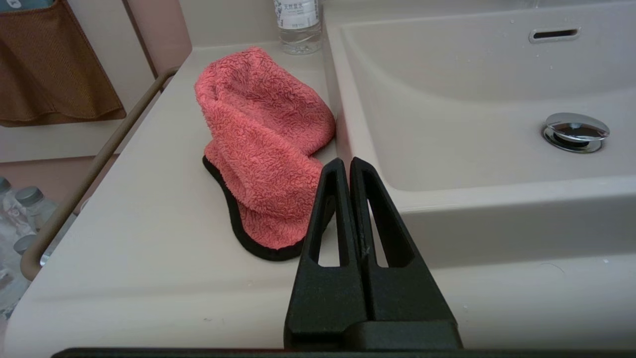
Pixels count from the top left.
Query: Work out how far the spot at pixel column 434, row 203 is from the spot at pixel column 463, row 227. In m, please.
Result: ~0.023 m.
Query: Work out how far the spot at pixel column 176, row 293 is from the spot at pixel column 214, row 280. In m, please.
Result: ~0.024 m.
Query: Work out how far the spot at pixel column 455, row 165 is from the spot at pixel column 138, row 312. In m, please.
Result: ~0.312 m.
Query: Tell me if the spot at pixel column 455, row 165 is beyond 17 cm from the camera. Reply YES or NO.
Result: YES.
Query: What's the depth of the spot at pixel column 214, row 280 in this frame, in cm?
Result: ~20.8 cm.
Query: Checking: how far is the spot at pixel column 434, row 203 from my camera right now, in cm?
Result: ~16.9 cm.
